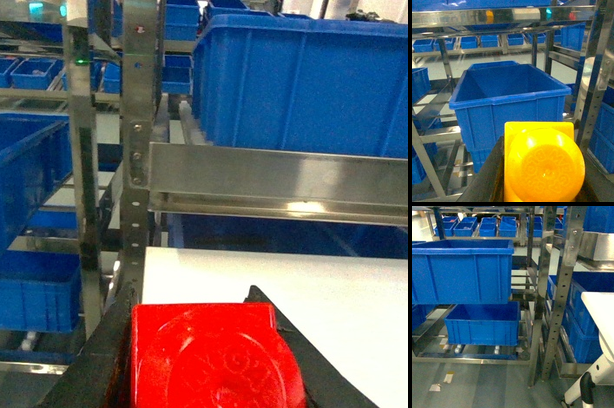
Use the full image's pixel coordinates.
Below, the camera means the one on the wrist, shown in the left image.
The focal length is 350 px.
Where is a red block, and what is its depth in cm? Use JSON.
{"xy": [210, 366], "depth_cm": 6.3}
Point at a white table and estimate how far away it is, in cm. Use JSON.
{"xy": [291, 277], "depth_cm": 49.6}
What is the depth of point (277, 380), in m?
0.06
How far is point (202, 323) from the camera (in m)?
0.07
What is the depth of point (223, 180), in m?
0.47
